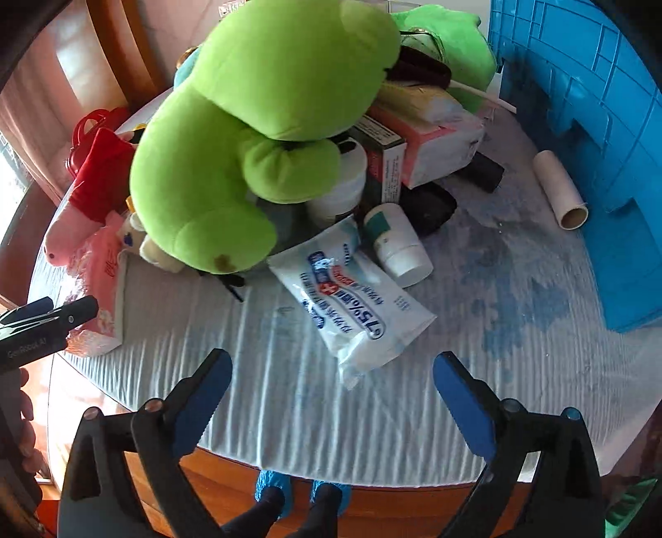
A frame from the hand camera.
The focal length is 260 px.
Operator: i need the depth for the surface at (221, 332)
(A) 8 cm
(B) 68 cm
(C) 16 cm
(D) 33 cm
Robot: (C)
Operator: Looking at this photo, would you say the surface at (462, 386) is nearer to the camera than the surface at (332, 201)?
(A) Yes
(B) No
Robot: (A)
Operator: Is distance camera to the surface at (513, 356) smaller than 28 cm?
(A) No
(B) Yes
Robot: (B)
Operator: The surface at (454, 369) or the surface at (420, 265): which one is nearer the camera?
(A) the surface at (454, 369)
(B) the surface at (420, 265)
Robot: (A)
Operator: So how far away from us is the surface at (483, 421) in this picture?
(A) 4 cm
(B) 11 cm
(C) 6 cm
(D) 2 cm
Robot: (C)
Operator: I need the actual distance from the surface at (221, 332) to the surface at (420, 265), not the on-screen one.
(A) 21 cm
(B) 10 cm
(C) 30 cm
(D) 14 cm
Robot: (D)
